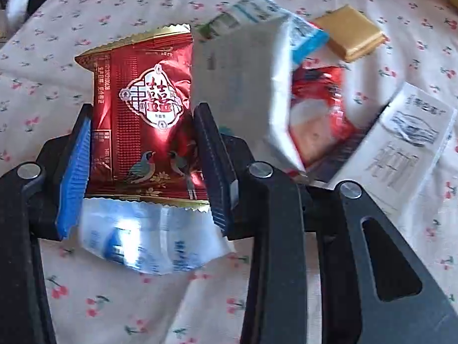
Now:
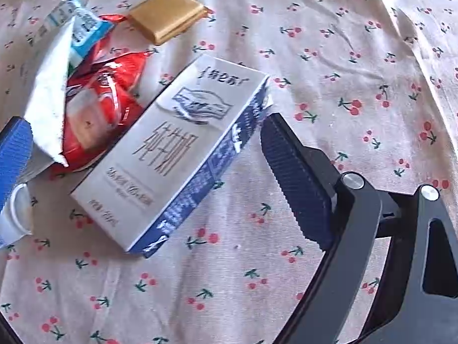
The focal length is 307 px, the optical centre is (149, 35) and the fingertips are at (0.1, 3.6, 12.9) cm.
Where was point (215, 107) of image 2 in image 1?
[426, 133]
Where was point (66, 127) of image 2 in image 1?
[290, 136]
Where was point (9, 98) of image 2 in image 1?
[193, 91]
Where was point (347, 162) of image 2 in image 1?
out of view
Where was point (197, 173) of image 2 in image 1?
[419, 191]
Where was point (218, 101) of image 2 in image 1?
[427, 127]
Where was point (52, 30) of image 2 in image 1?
[248, 25]
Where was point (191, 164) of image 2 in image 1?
[415, 182]
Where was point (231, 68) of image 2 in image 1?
[430, 99]
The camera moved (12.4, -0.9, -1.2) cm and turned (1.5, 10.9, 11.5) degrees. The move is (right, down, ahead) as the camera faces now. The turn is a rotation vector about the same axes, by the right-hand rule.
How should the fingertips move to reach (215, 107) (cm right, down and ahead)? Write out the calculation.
Same point in image 1: (426, 133)
Lens distortion: too large to triangulate
Depth by eye ≈ 17.3 cm
Right of the camera ≈ 3.9 cm
Down from the camera ≈ 4.2 cm
From the fingertips = (right, down, depth) - fingertips = (3.9, 4.2, 17.3) - (0.1, 3.6, 12.9) = (3.8, 0.6, 4.4) cm
Would the fingertips close on that exact spot? no
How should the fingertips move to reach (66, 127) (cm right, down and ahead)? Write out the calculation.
Same point in image 1: (290, 136)
Lens distortion: too large to triangulate
Depth by eye ≈ 19.9 cm
Right of the camera ≈ -5.7 cm
Down from the camera ≈ 6.3 cm
From the fingertips = (right, down, depth) - fingertips = (-5.7, 6.3, 19.9) - (0.1, 3.6, 12.9) = (-5.8, 2.7, 7.0) cm
Would the fingertips close on that exact spot? no
